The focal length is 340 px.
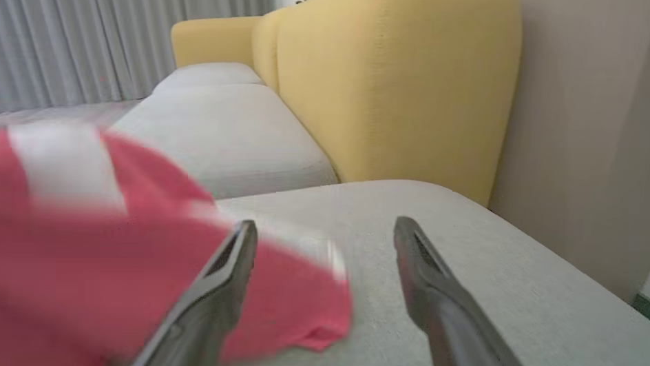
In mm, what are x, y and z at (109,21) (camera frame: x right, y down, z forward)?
(-1938, -1459, 3065)

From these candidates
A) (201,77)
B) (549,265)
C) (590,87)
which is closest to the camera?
(549,265)

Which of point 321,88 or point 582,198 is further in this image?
point 321,88

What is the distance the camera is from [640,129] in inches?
19.79

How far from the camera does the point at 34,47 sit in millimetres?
2969

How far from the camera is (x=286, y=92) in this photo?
136.1 centimetres

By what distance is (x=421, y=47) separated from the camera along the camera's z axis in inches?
22.09

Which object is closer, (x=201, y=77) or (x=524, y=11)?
(x=524, y=11)

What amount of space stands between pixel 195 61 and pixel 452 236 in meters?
2.877

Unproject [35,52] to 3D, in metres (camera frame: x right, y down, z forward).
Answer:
(-2.587, -1.173, 2.981)

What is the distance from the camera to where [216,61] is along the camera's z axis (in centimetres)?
274.1

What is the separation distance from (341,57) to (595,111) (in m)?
0.434

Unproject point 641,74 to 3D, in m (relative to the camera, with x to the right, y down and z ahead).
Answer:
(0.433, -0.149, 0.462)

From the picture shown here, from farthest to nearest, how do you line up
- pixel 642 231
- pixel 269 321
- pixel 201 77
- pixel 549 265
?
pixel 201 77, pixel 642 231, pixel 549 265, pixel 269 321

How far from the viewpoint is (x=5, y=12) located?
111.26 inches

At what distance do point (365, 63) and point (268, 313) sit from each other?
472 mm

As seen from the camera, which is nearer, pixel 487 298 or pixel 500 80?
pixel 487 298

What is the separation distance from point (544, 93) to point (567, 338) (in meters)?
0.505

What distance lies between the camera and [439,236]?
359 millimetres

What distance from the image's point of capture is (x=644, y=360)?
220 millimetres

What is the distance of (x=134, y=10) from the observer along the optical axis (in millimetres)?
3093

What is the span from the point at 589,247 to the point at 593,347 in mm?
438

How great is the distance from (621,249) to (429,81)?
1.559ft
